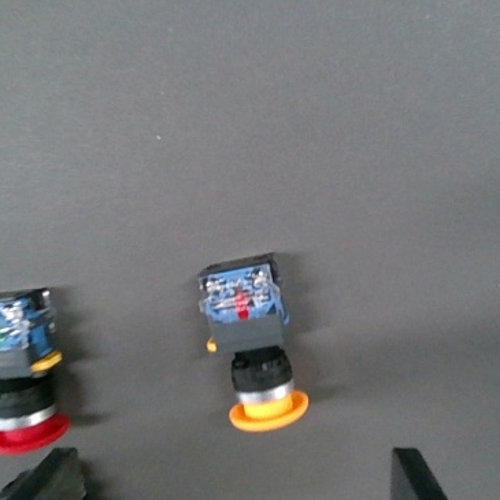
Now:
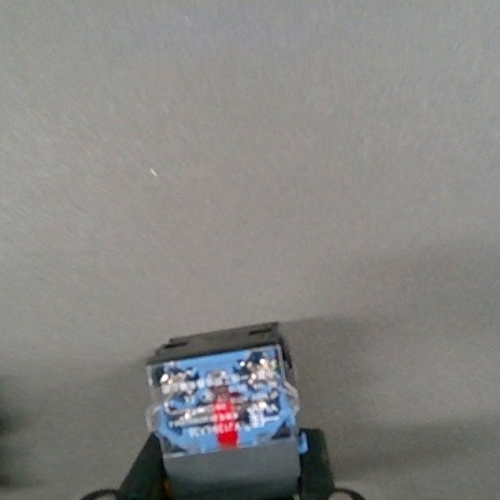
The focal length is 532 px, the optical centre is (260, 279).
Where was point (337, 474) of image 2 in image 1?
[302, 330]
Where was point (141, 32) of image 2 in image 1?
[139, 39]
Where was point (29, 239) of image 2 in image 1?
[80, 190]
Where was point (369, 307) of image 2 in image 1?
[312, 216]
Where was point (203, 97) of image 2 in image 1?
[186, 82]
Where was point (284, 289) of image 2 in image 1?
[254, 209]
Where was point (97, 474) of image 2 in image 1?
[144, 344]
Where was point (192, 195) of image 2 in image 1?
[186, 150]
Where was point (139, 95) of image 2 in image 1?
[142, 84]
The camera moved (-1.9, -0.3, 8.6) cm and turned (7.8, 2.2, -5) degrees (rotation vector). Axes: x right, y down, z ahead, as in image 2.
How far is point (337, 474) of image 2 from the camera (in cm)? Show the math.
Same point in image 1: (302, 330)
Lens distortion: small
Without the rotation = (302, 330) rotated by (-7.8, -2.2, 5) degrees = (274, 407)
Parallax in y = 407 − 474 = -67 px
Pixels from centre = 407 − 279 = 128 px
Depth = (focal length × move down − pixels from centre × move ahead) / parallax = (532 × (-0.3) − 128 × 8.6) / (-67) = (-159.6 − 1100.8) / (-67) = -1260.4 / (-67) = 18.8 cm
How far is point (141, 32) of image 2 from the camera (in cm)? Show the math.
Same point in image 1: (139, 39)
Lens distortion: small
Without the rotation = (139, 39) rotated by (-7.8, -2.2, 5) degrees = (142, 110)
Parallax in y = 110 − 32 = 78 px
Pixels from centre = 110 − 279 = -169 px
Depth = (focal length × move down − pixels from centre × move ahead) / parallax = (532 × (-0.3) − (-169) × 8.6) / 78 = (-159.6 − (-1453.4)) / 78 = 1293.8 / 78 = 16.6 cm
